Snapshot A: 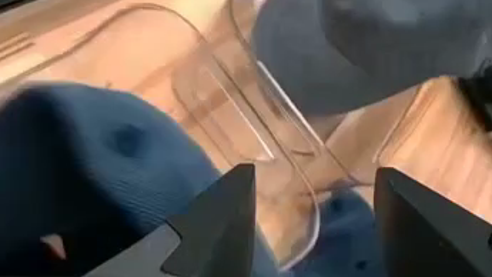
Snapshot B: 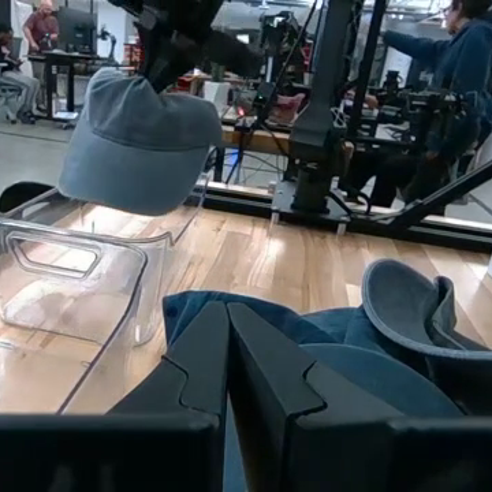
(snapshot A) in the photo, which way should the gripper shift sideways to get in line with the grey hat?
right
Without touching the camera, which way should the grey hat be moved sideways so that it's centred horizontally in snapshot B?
right
